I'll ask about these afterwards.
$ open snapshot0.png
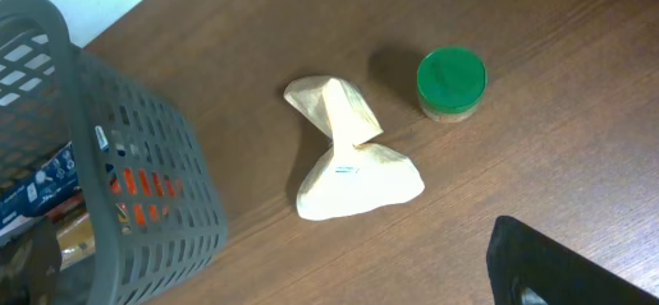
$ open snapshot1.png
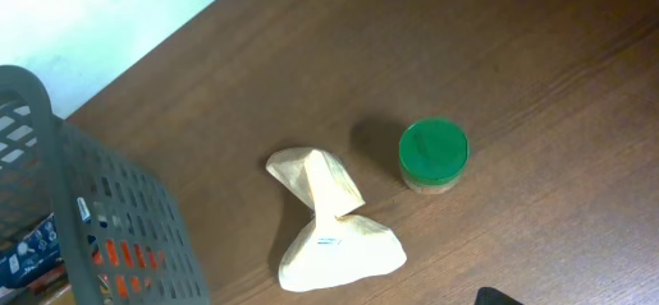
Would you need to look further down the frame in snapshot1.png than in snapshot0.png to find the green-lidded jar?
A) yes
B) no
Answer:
A
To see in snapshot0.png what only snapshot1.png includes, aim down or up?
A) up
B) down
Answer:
A
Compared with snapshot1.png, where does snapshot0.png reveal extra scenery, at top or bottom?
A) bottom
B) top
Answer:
A
